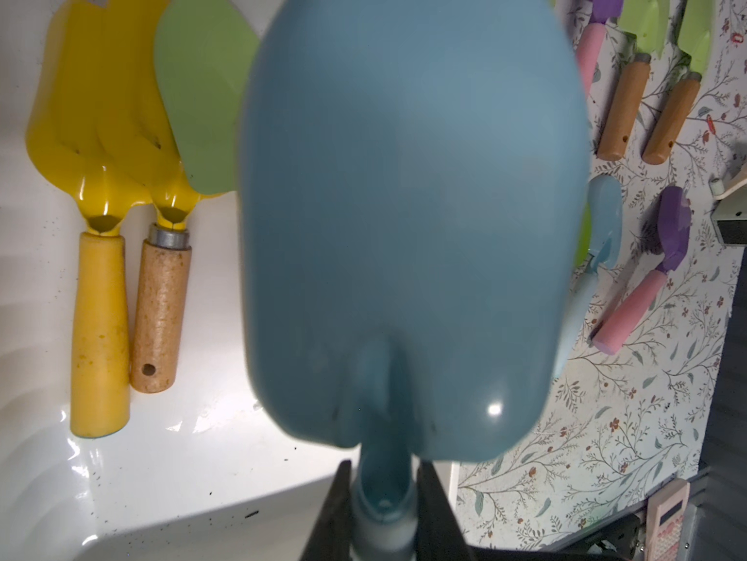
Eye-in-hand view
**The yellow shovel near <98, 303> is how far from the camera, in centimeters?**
15.5 centimeters

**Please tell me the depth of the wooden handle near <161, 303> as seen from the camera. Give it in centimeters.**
16.5 centimeters

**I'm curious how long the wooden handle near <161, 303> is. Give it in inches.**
2.9 inches

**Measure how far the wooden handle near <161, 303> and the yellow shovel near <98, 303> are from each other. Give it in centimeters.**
2.5 centimeters

